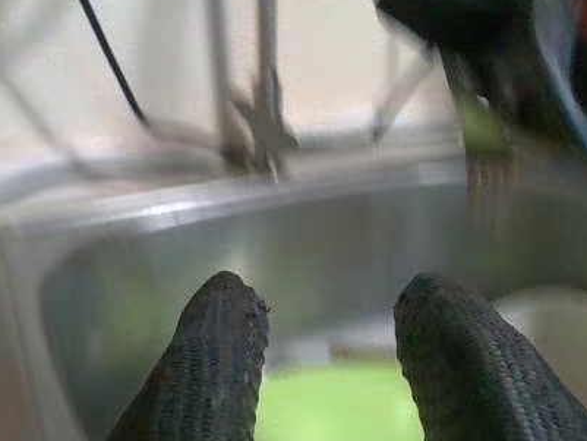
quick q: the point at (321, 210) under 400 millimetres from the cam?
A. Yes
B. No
B
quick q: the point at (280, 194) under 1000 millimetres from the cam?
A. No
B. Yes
B
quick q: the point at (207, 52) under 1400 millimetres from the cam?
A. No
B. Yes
B
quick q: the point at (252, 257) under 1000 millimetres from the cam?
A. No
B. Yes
B
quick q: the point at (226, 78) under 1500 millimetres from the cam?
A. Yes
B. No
A
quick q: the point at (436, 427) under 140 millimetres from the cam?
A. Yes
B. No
A
